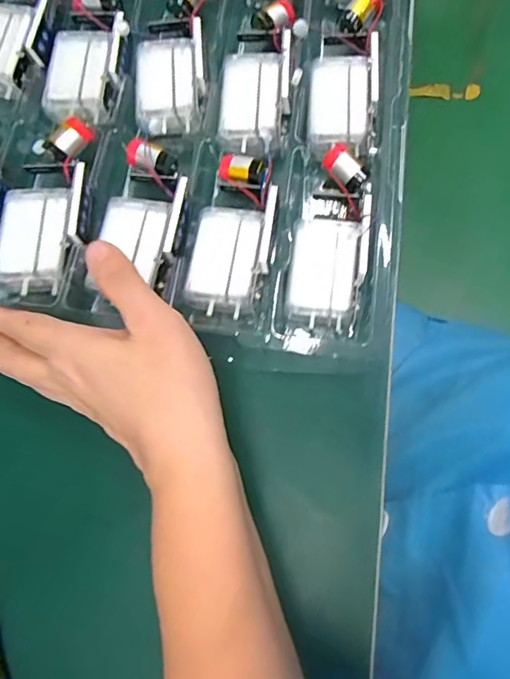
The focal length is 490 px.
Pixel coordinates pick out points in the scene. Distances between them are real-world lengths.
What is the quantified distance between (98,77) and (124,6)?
0.236 ft

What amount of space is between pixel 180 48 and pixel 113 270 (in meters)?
0.17

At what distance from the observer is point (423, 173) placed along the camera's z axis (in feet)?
4.13

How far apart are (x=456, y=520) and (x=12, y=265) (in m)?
0.28

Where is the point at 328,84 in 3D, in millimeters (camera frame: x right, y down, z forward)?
(48, -159, 290)

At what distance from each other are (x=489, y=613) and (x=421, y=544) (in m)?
0.10

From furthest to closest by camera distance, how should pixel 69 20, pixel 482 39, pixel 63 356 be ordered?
pixel 482 39 > pixel 69 20 > pixel 63 356

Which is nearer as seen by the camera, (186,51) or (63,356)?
(63,356)

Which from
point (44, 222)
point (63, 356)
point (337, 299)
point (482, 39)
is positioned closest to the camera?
point (63, 356)

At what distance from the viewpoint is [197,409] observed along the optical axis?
22.1 cm

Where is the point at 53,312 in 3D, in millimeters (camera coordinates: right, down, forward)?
(-101, -15, 273)

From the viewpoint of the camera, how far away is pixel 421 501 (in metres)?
0.29

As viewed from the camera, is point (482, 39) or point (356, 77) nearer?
point (356, 77)

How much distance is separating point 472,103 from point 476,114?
3.2cm

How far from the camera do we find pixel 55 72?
31.9cm

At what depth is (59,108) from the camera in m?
0.32

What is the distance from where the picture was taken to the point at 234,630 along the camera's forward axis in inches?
7.61

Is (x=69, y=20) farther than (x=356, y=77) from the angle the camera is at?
Yes

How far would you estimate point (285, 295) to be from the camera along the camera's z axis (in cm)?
27.4

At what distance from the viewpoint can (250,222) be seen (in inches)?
11.13

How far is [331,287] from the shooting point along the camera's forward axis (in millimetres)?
269

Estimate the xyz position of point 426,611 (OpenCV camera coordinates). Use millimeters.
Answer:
(97, 150, 261)

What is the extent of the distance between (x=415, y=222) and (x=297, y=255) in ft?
3.88
